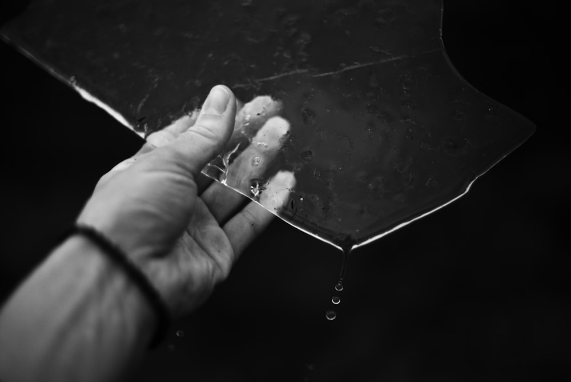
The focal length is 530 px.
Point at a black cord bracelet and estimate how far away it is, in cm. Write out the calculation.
Position in the image: (132, 275)
Opposite edges: (83, 225), (168, 325)
Apparent size = √((168 - 83)² + (325 - 225)²) = 131 px
True size ≈ 6.5 cm
Distance = focal length · true size / apparent size = 530 · 6.5 / 131 = 26.3 cm
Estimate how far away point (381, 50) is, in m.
0.355
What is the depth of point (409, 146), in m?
0.334
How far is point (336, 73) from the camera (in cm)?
35.1
